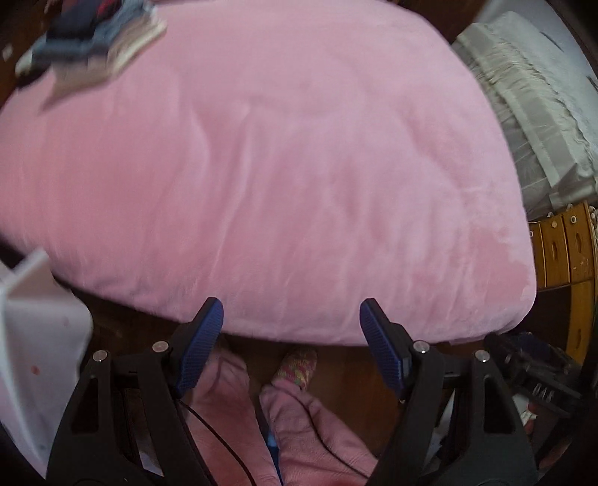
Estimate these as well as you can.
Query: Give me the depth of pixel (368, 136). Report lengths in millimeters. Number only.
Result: 406
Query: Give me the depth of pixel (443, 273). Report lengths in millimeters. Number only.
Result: 350
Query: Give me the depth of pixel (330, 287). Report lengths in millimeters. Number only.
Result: 317
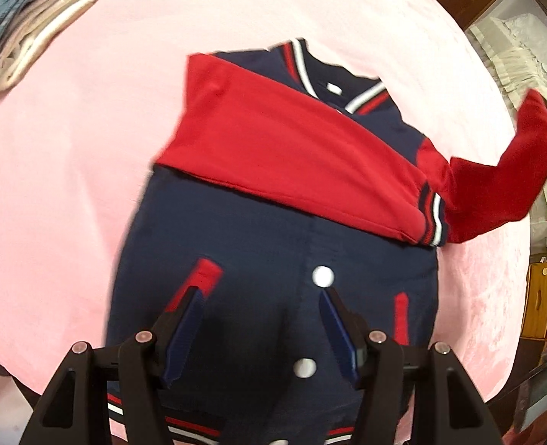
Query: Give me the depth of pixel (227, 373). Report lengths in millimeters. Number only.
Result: 124
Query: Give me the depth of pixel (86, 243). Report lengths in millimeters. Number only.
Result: 175
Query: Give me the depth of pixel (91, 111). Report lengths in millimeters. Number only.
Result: 200
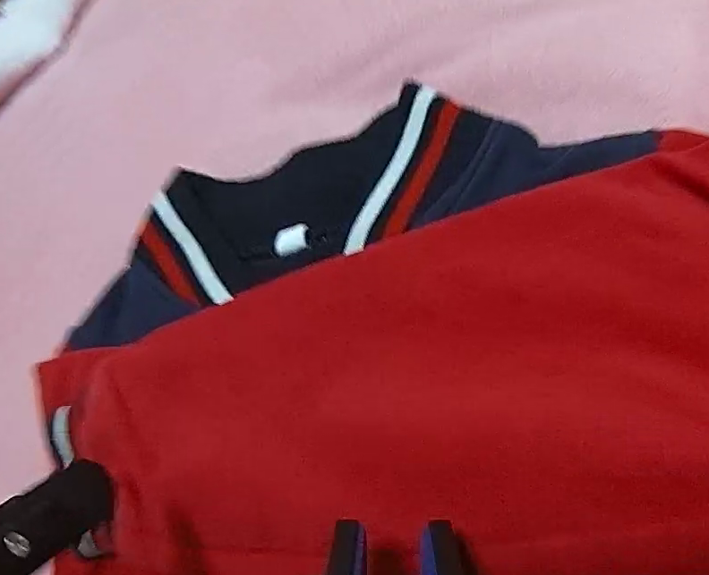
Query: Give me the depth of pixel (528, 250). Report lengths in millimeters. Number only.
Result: 144
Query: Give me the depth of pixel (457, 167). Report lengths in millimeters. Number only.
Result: 194
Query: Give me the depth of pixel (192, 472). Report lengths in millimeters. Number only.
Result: 157
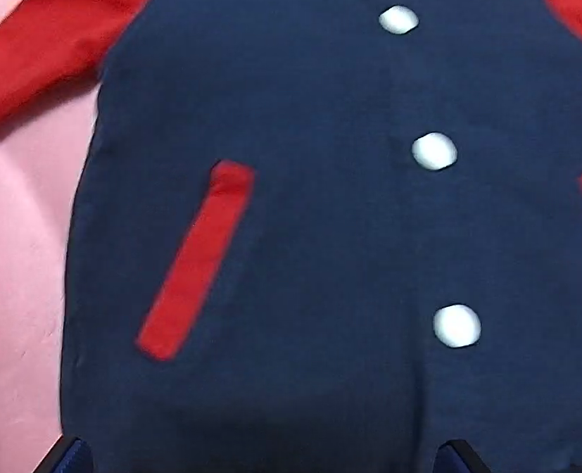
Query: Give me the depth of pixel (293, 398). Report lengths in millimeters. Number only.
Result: 158
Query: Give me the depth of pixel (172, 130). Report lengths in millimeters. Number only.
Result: 203
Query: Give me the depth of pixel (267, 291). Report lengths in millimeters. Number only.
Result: 176
